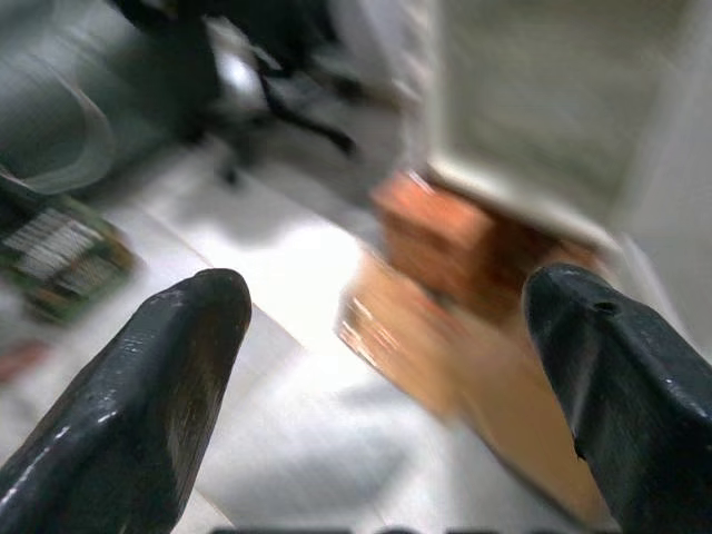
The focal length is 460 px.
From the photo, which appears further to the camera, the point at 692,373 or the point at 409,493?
the point at 409,493

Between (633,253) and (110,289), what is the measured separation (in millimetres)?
1126

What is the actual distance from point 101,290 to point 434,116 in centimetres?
89.6

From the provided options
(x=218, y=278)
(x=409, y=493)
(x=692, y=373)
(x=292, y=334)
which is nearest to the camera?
(x=692, y=373)

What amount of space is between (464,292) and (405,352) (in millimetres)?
172

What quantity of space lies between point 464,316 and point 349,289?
0.831 ft

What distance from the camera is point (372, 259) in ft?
3.416

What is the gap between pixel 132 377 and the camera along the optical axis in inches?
2.37

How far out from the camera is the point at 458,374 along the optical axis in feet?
2.737

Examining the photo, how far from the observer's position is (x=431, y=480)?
73.4 centimetres

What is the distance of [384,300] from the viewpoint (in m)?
0.959

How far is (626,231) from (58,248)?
1123 mm

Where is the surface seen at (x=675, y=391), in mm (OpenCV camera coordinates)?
(42, 16, 59)

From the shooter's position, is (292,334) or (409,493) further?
(292,334)

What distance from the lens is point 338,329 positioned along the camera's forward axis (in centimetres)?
94.0

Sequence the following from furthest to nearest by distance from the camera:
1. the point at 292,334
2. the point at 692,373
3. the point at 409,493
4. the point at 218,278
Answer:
1. the point at 292,334
2. the point at 409,493
3. the point at 218,278
4. the point at 692,373

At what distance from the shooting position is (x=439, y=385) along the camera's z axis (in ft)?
2.720

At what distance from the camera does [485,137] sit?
83.2 centimetres

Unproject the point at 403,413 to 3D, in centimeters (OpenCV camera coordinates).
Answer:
(8.3, 26.1, 80.9)

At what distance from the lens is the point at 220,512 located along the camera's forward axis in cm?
76.3

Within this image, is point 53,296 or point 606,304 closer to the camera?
point 606,304

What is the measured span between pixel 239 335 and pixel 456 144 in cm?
81.5

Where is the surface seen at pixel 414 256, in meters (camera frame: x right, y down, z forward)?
(0.117, -0.022, 0.920)
